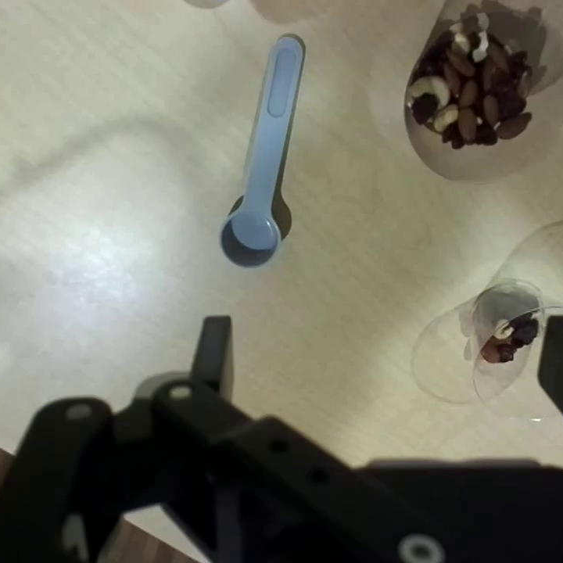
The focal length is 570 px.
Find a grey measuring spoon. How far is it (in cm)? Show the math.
Location: (250, 233)
Endpoints: (243, 265), (303, 44)
Size in pixels = √((303 - 243)² + (265 - 44)²) = 229 px
Actual size ≈ 14.5 cm
Depth = focal length × actual size / size in pixels = 570 × 14.5 / 229 = 36.1 cm
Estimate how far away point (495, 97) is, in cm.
32.3
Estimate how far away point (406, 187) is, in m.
0.39
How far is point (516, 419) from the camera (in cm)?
47.1
